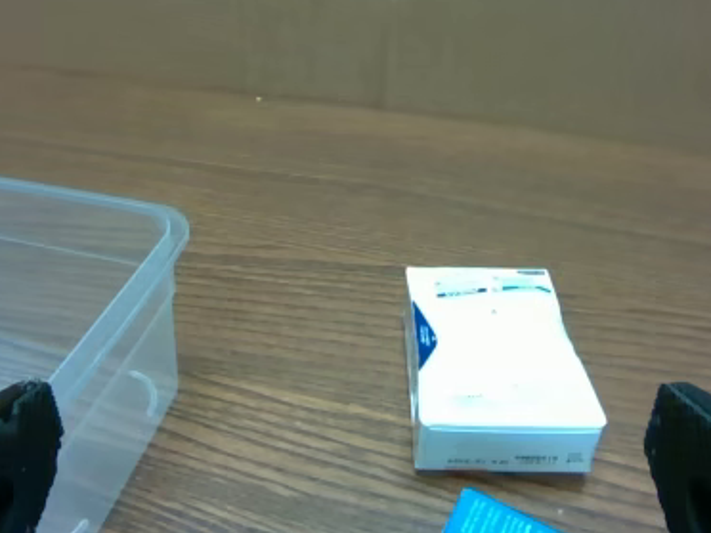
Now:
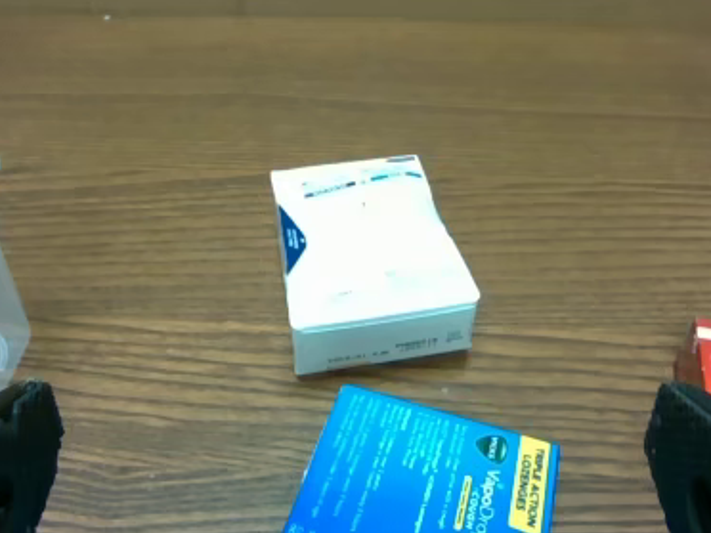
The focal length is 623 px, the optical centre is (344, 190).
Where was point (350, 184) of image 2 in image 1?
[482, 290]
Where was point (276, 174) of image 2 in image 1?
[411, 270]
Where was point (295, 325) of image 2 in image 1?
[423, 420]
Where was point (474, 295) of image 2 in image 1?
[601, 420]
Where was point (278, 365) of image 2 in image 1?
[397, 456]
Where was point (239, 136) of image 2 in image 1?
[372, 226]
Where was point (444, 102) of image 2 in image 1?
[571, 216]
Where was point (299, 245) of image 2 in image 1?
[430, 342]
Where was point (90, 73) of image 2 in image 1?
[242, 149]
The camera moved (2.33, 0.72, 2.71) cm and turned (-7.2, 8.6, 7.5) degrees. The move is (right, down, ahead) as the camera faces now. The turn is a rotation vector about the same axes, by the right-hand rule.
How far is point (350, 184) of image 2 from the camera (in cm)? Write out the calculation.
In image 1: (482, 290)
Lens distortion: small
Corrected for the turn = (482, 290) rotated by (7.2, -8.6, -7.5) degrees = (392, 197)
Parallax in x = 392 - 350 = 42 px
Pixels from centre = 392 - 344 = 48 px
Depth = (focal length * move right - pixels from centre * move ahead) / parallax = (623 * 2.33 - 48 * 2.71) / 42 = (1451.59 - 130.08) / 42 = 1321.51 / 42 = 31.5 cm
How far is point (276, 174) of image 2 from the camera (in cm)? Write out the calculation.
In image 1: (411, 270)
Lens distortion: small
Corrected for the turn = (411, 270) rotated by (7.2, -8.6, -7.5) degrees = (322, 188)
Parallax in x = 322 - 276 = 46 px
Pixels from centre = 322 - 344 = -22 px
Depth = (focal length * move right - pixels from centre * move ahead) / parallax = (623 * 2.33 - (-22) * 2.71) / 46 = (1451.59 - (-59.62)) / 46 = 1511.21 / 46 = 32.9 cm
